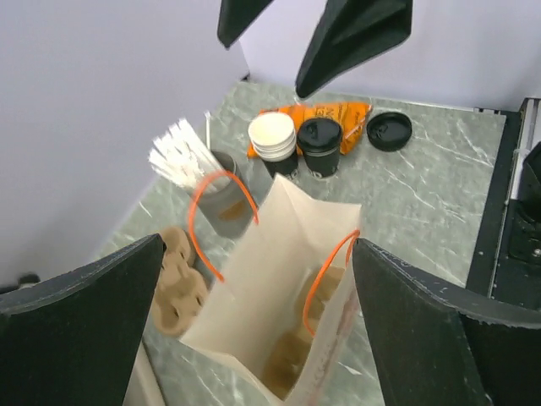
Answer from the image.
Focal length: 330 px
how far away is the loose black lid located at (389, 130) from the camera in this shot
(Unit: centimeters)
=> 71.7 centimeters
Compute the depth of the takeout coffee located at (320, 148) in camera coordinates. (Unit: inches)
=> 24.3 inches
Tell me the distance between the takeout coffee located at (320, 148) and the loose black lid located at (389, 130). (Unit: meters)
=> 0.201 meters
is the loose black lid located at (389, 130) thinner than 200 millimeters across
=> Yes
